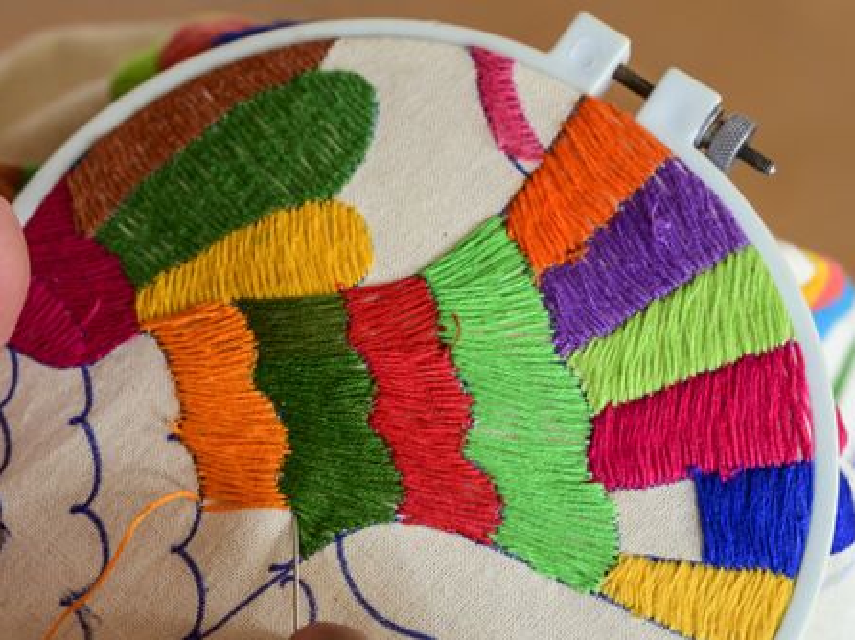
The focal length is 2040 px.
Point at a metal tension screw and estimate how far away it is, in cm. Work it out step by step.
Pixel: (716, 131)
Edge pixels: (616, 69), (777, 171)
Span in pixels = sqrt((777 - 616)^2 + (171 - 69)^2) = 191 px
True span ≈ 3.6 cm
Depth = focal length * true span / span in pixels = 2040 * 3.6 / 191 = 38.5 cm
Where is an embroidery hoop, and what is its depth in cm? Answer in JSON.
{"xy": [585, 75], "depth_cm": 38.6}
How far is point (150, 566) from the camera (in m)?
0.367
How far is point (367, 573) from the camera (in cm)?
36.2
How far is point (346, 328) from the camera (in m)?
0.371
